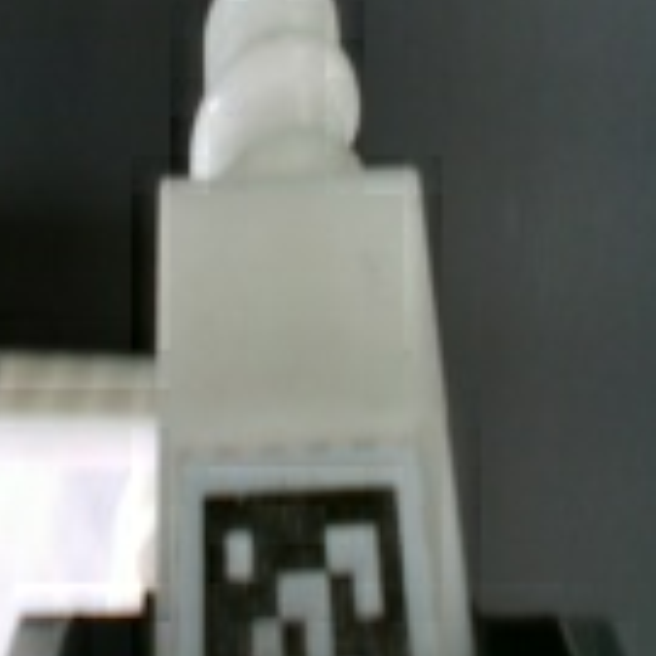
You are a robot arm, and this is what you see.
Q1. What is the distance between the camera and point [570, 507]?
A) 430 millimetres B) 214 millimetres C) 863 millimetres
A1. B)

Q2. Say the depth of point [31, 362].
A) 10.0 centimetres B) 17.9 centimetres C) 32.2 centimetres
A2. B)

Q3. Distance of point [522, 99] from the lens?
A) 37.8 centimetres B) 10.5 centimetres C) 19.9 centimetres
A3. C)

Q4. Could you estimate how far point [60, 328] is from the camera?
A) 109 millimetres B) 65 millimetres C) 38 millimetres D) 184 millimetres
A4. D)

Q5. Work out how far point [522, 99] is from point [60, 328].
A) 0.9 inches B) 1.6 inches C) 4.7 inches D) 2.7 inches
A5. C)

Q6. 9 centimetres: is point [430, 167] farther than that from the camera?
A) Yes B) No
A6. A)

